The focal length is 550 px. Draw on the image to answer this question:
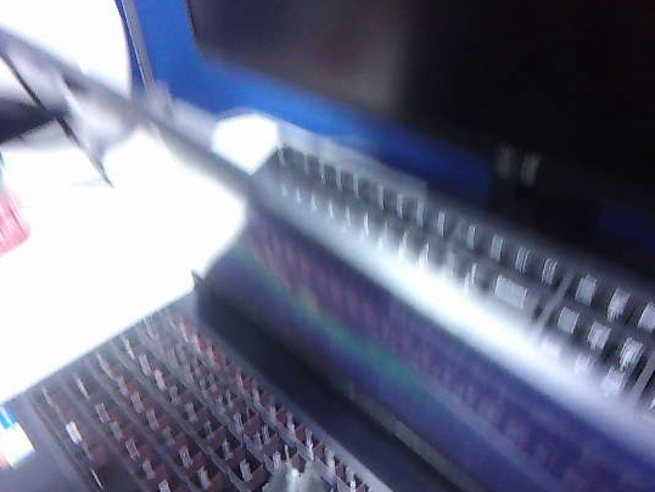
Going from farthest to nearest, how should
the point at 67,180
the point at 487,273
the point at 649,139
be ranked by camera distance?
the point at 67,180
the point at 487,273
the point at 649,139

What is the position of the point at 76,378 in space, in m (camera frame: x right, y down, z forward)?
(-0.163, 0.086, 0.368)

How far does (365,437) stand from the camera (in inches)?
12.49

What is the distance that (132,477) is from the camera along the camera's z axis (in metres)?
0.310

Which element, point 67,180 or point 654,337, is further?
point 67,180

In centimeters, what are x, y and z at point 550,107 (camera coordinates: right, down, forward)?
(11.8, -7.3, 29.1)

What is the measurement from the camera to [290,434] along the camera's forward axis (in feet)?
1.060

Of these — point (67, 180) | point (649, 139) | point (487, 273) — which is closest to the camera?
point (649, 139)

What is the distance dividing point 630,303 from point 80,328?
38.0 cm

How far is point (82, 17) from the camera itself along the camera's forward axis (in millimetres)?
574

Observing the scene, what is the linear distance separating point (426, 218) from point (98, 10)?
0.409 metres

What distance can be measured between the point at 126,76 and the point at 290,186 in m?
0.273

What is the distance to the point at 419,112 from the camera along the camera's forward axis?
1.179 ft

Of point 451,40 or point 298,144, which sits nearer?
point 451,40

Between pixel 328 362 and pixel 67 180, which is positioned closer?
pixel 328 362

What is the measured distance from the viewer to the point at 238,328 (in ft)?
1.286

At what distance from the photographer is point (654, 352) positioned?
0.313 meters

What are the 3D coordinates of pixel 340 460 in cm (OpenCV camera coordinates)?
(0.7, 12.0, 30.7)

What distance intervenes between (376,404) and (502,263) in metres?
0.134

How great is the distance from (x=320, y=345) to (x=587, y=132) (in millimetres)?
187

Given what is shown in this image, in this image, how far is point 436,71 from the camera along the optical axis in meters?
0.332

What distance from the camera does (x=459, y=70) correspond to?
31.9 centimetres

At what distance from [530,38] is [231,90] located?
534 millimetres
